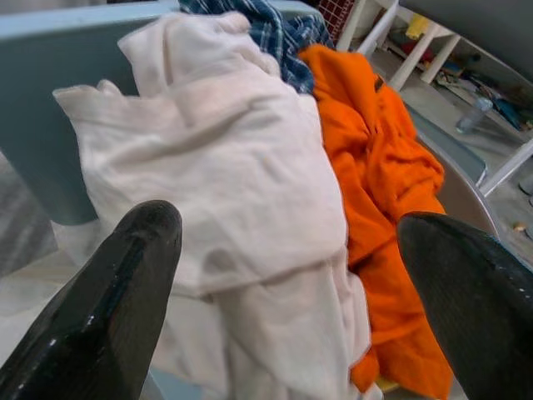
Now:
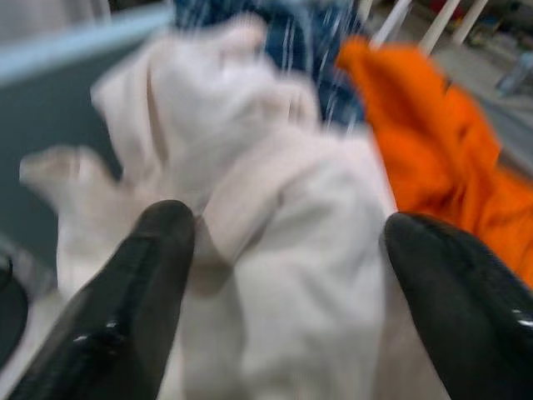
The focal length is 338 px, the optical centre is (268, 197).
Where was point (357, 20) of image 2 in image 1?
[324, 34]
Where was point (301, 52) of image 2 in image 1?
[274, 42]
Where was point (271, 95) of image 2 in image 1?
[247, 53]
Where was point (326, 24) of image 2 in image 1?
[298, 32]
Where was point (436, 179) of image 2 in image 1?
[357, 134]
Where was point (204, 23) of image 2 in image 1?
[203, 13]
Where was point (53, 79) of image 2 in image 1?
[83, 37]
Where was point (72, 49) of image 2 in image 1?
[99, 18]
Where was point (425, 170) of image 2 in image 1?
[350, 126]
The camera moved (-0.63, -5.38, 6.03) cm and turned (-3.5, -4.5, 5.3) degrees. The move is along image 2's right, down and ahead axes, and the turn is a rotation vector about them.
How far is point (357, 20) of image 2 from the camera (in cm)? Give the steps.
Match in image 1: (324, 34)
Lens distortion: small
Without the rotation = (324, 34) rotated by (3.5, 4.5, -5.3) degrees = (337, -1)
Disparity in y = -1 - 20 = -21 px
Pixels from centre = -1 - 197 = -198 px
Depth = (focal length * move down - pixels from centre * move ahead) / disparity = (338 * (-5.38) - (-198) * 6.03) / (-21) = (-1818.44 - (-1193.94)) / (-21) = -624.5 / (-21) = 29.7 cm
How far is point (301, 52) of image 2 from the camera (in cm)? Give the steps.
Match in image 1: (274, 42)
Lens distortion: small
Without the rotation = (274, 42) rotated by (3.5, 4.5, -5.3) degrees = (285, 15)
Disparity in y = 15 - 52 = -37 px
Pixels from centre = 15 - 197 = -182 px
Depth = (focal length * move down - pixels from centre * move ahead) / disparity = (338 * (-5.38) - (-182) * 6.03) / (-37) = (-1818.44 - (-1097.46)) / (-37) = -720.98 / (-37) = 19.5 cm
